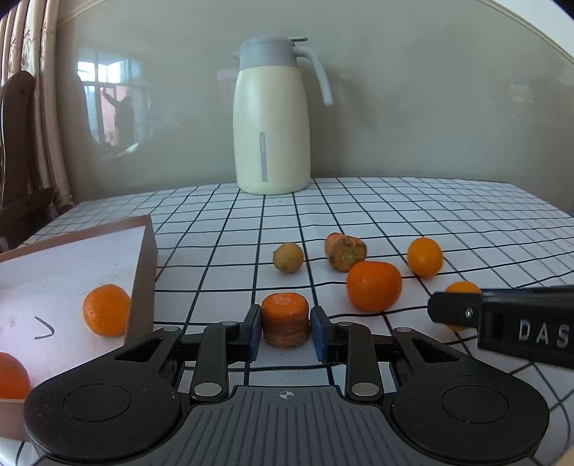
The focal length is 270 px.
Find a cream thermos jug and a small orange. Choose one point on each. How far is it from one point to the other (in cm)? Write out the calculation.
Cream thermos jug: pixel (272, 139), depth: about 39.6 cm
Small orange: pixel (373, 284), depth: about 17.0 cm
Offset in the image plane: about 20.9 cm
Depth offset = 39.6 - 17.0 = 22.6 cm
Total distance = sqrt(offset in the image plane^2 + depth offset^2) = sqrt(20.9^2 + 22.6^2) = 30.8 cm
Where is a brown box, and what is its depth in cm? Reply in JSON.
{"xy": [60, 269], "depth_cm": 22.0}
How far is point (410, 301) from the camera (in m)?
0.191
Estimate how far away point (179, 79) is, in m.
0.456
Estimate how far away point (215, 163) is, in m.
0.545
